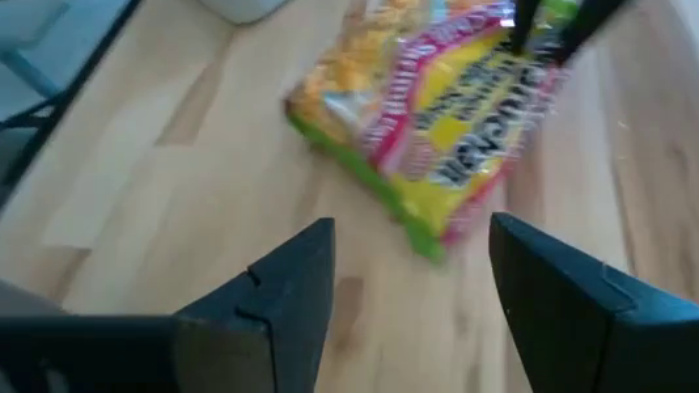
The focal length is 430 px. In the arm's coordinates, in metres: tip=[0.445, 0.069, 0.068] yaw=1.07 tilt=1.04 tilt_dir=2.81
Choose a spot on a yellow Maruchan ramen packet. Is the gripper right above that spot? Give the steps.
Yellow Maruchan ramen packet: pixel (416, 100)
Where the gripper would land: (453, 315)
Gap right in the image ≈ -0.002 m
Gap up in the image ≈ 0.088 m
Image right, in the arm's axes = (cos(yaw), sin(yaw)) = (cos(1.07), sin(1.07)) = (0.480, 0.877)
Image up, in the arm's axes = (-sin(yaw), cos(yaw)) = (-0.877, 0.480)
Move = gap right × image right + gap up × image up = -0.002 × (0.480, 0.877) + 0.088 × (-0.877, 0.480) = (-0.078, 0.040) m
New position = tip + move = (0.445, 0.069) + (-0.078, 0.040) = (0.367, 0.109) m
Distance to move = √((-0.078)² + 0.040²) = 0.088 m
Lined up (within 0.02 m)? 0.088 ≥ 0.02, so no
